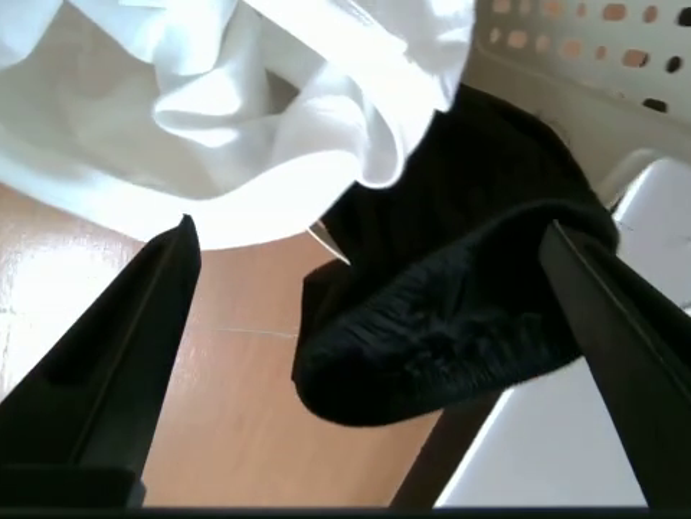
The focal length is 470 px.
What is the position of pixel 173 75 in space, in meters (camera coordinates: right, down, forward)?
(-0.074, -0.080, 0.202)

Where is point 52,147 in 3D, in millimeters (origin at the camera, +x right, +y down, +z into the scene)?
(-129, -49, 204)

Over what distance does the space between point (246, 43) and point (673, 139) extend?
359 millimetres

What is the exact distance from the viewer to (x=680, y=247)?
696mm

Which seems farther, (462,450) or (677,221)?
(462,450)

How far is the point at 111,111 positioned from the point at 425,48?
0.481ft

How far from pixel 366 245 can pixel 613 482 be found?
68.4cm

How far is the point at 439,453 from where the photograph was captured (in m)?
0.964

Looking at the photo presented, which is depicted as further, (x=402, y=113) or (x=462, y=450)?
(x=462, y=450)

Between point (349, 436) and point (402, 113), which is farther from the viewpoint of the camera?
point (349, 436)

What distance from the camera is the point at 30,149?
0.660 feet

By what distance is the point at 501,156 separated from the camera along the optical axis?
0.273 meters

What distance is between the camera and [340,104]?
20.2 centimetres

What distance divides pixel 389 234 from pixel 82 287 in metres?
0.452

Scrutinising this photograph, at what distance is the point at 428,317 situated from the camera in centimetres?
30.5

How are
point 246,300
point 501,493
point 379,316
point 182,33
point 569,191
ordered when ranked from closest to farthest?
point 182,33, point 569,191, point 379,316, point 246,300, point 501,493

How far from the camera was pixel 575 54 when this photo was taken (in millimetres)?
457

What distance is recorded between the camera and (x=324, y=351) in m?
0.331

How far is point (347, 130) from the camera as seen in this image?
0.206 m

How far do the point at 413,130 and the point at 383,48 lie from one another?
4.4cm

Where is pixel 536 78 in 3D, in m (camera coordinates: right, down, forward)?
(0.199, -0.188, 0.489)

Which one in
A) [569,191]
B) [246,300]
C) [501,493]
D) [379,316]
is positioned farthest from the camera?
[501,493]
